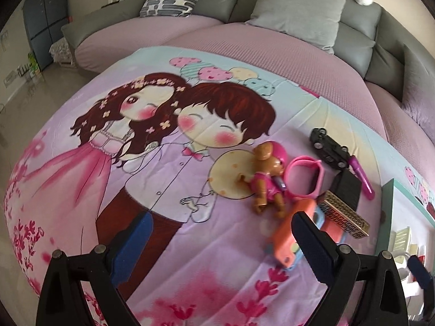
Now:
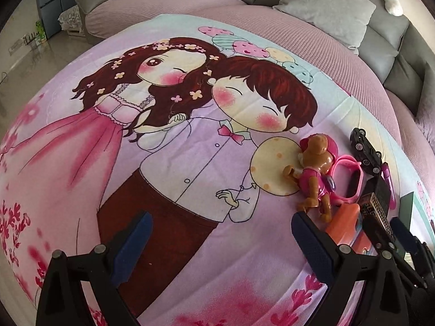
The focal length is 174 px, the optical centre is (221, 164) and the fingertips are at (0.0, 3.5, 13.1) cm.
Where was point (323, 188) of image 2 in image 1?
[273, 188]
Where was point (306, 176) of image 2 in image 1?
[255, 180]
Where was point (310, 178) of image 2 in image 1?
[257, 181]
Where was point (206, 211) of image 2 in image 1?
[173, 215]
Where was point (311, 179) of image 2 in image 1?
[258, 182]
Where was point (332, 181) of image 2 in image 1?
[281, 181]
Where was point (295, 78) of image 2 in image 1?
[255, 94]
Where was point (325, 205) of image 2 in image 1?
[278, 203]
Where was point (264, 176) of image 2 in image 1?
[221, 184]
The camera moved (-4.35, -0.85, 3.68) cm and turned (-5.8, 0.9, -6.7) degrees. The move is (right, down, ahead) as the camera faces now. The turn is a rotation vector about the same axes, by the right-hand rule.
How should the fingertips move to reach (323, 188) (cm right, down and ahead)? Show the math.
Match in image 1: (273, 188)
Lens distortion: too large to triangulate
Depth ≈ 13.3 cm
Right of the camera ≈ 9.1 cm
Down from the camera ≈ 2.1 cm
From the fingertips = (right, down, depth) - fingertips = (9.1, 2.1, 13.3) - (0.0, 3.5, 13.1) = (9.1, -1.4, 0.2) cm
Would the fingertips close on that exact spot? no
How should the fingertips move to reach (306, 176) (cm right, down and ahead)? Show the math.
Match in image 1: (255, 180)
Lens distortion: too large to triangulate
Depth ≈ 13.6 cm
Right of the camera ≈ 7.4 cm
Down from the camera ≈ 1.0 cm
From the fingertips = (right, down, depth) - fingertips = (7.4, 1.0, 13.6) - (0.0, 3.5, 13.1) = (7.4, -2.5, 0.5) cm
Would the fingertips close on that exact spot? no
